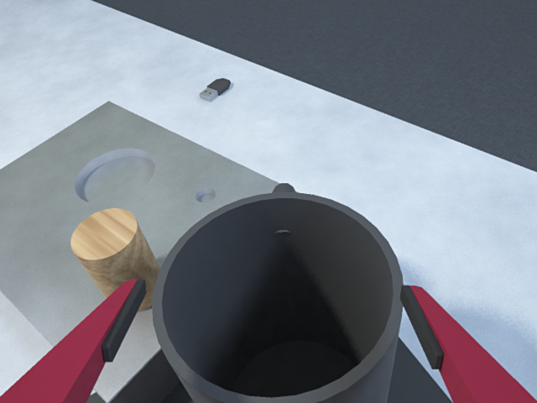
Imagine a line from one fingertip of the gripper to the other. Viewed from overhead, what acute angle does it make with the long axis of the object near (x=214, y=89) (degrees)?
54°
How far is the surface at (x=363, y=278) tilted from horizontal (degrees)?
90°
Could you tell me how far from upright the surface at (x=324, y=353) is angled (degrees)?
90°
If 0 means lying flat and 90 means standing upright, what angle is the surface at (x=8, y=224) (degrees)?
0°
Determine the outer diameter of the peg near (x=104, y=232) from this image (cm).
3 cm
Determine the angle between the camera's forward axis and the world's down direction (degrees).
44°
